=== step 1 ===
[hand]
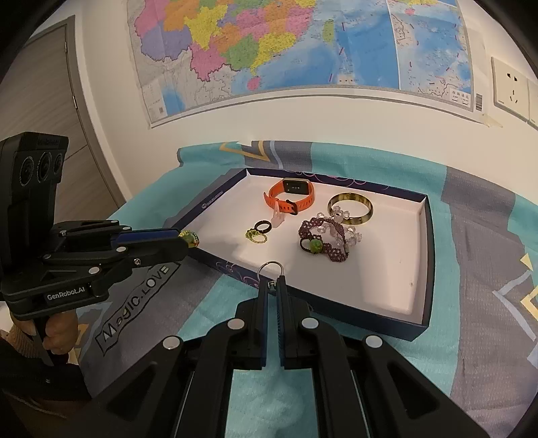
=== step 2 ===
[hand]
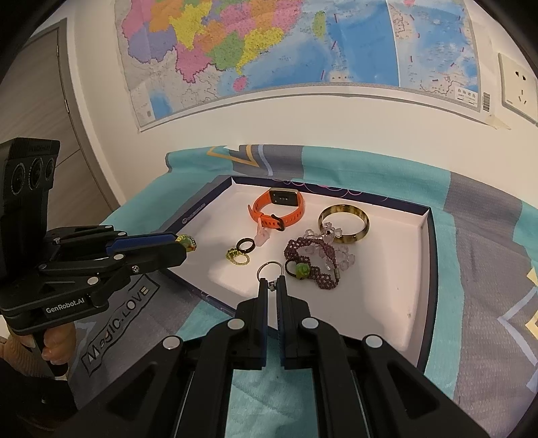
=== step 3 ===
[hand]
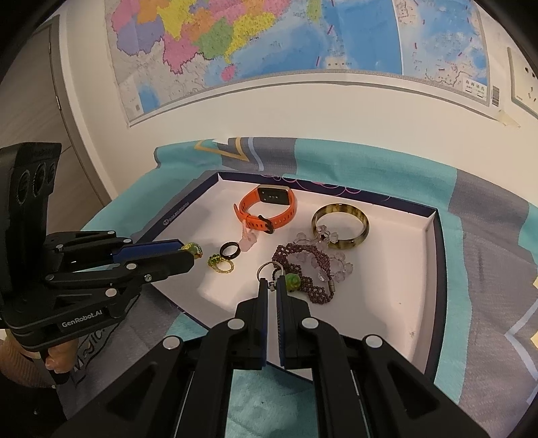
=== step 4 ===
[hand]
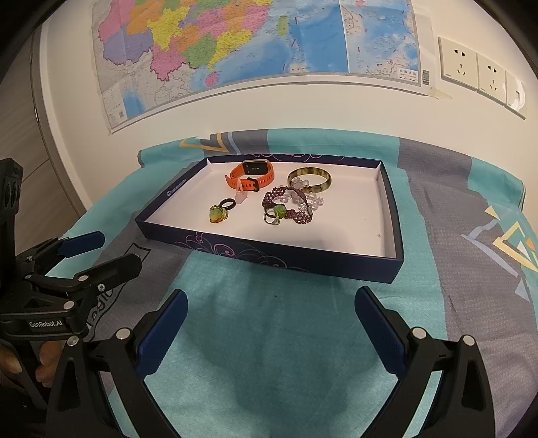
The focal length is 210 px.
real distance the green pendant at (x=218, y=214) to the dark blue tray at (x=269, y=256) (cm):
9.7
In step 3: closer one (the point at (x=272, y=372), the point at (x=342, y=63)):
point at (x=272, y=372)
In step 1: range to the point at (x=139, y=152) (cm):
76.9
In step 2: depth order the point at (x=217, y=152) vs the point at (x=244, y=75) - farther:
point at (x=217, y=152)
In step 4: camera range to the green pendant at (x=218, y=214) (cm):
23.8
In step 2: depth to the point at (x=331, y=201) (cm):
25.4
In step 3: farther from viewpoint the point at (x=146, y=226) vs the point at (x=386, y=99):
point at (x=146, y=226)
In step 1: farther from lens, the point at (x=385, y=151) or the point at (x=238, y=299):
point at (x=385, y=151)
